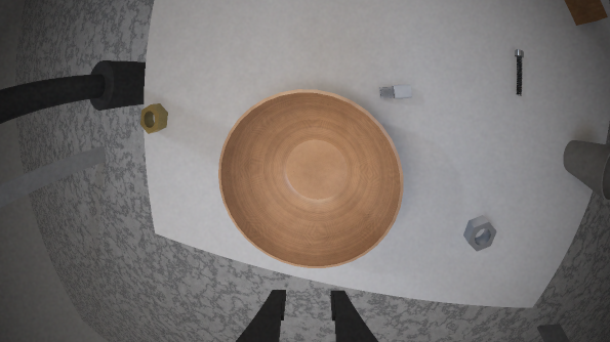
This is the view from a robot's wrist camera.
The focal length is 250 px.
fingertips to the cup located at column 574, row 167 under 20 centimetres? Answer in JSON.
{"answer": false}

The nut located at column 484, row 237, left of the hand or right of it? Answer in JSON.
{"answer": "right"}

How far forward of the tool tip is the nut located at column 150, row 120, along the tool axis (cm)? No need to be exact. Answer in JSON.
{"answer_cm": 24}

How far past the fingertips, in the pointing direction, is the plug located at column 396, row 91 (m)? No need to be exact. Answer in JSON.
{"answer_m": 0.17}

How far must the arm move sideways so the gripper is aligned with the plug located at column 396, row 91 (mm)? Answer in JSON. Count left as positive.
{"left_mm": -90}

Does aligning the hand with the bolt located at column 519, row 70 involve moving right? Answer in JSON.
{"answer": true}

